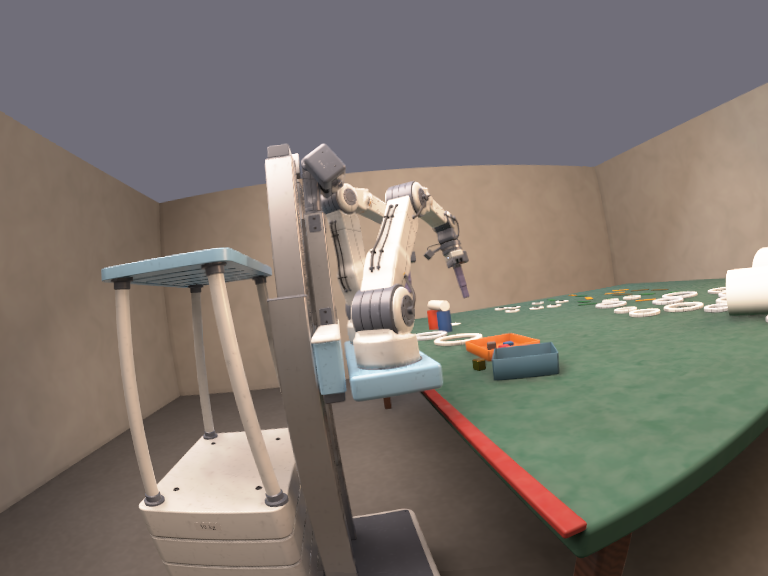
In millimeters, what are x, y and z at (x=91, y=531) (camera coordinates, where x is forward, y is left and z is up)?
(1119, 1489, -1240)

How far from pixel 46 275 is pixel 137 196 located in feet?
6.335

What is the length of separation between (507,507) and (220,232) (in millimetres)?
4297

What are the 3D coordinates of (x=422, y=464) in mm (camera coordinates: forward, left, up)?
(1933, -223, -1024)

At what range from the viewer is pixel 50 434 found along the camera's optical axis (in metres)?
1.690

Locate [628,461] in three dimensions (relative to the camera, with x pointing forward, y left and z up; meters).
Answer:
(0.379, -0.335, -0.237)

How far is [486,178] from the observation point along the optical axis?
4772 mm

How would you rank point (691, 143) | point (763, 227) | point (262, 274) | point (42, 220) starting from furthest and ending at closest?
point (691, 143) > point (763, 227) > point (42, 220) > point (262, 274)

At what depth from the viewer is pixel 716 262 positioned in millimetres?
3024

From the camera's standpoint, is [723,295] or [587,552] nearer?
[587,552]

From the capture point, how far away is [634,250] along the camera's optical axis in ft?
14.709

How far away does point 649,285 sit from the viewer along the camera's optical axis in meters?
2.823

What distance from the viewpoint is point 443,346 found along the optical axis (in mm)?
1582

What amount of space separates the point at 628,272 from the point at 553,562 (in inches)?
198.05

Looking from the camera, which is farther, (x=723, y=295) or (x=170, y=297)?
(x=170, y=297)

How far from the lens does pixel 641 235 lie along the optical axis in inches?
168.96

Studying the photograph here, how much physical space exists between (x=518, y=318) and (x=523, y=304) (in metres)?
1.003

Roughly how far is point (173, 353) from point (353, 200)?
4.267m

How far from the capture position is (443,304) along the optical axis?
2.033 meters

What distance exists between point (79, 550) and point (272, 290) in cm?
362.3

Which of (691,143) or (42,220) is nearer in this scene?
(42,220)

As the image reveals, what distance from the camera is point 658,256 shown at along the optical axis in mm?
4012

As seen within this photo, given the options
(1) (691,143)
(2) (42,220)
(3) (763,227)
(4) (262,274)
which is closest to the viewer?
(4) (262,274)
